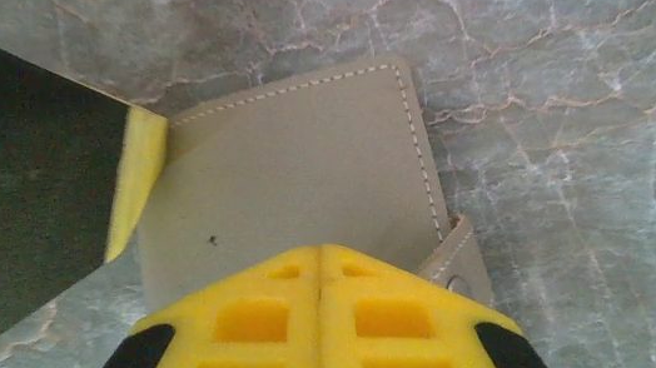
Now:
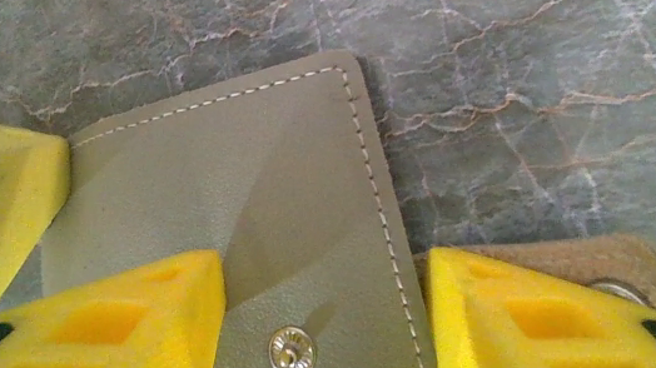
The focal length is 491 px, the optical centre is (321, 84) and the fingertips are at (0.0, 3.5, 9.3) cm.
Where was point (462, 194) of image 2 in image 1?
[476, 168]
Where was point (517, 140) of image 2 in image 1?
[515, 130]
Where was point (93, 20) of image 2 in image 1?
[188, 30]
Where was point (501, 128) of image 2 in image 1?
[504, 121]
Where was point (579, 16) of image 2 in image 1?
[557, 46]
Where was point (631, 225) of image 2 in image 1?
[592, 190]
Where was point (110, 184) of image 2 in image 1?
[206, 155]
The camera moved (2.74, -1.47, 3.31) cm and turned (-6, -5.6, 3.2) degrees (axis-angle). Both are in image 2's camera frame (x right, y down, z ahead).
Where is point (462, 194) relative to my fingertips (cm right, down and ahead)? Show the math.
In image 1: (476, 168)
Lens distortion: small
Corrected for the turn = (476, 168) rotated by (6, 5.6, -3.2) degrees = (532, 108)
Disparity in y = 108 − 194 = -86 px
Pixels from centre = 108 − 84 = 24 px
Depth = (focal length × move down − pixels from centre × move ahead) ÷ disparity = (491 × (-1.47) − 24 × 3.31) ÷ (-86) = (-721.77 − 79.44) ÷ (-86) = -801.21 ÷ (-86) = 9.3 cm
Right of the camera = (x − centre x) × depth ÷ focal length = (462 − 321) × 9.3 ÷ 491 = 2.7 cm
Down from the camera = (y − centre y) × depth ÷ focal length = (194 − 84) × 9.3 ÷ 491 = 2.1 cm
From the fingertips = (right, down, depth) − fingertips = (2.7, 2.1, 9.3) − (0.0, 3.5, 9.3) = (2.7, -1.4, 0.0) cm
Is that point where the fingertips would close? maybe
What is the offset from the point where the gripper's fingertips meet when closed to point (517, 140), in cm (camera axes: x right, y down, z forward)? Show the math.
In image 1: (515, 130)
Lens distortion: small
Corrected for the turn = (515, 130) rotated by (6, 5.6, -3.2) degrees = (573, 67)
Disparity in y = 67 − 140 = -73 px
Pixels from centre = 67 − 84 = -17 px
Depth = (focal length × move down − pixels from centre × move ahead) ÷ disparity = (491 × (-1.47) − (-17) × 3.31) ÷ (-73) = (-721.77 − (-56.27)) ÷ (-73) = -665.5 ÷ (-73) = 9.1 cm
Right of the camera = (x − centre x) × depth ÷ focal length = (517 − 321) × 9.1 ÷ 491 = 3.6 cm
Down from the camera = (y − centre y) × depth ÷ focal length = (140 − 84) × 9.1 ÷ 491 = 1.0 cm
From the fingertips = (right, down, depth) − fingertips = (3.6, 1.0, 9.1) − (0.0, 3.5, 9.3) = (3.6, -2.5, -0.2) cm
Is that point where the fingertips would close? no
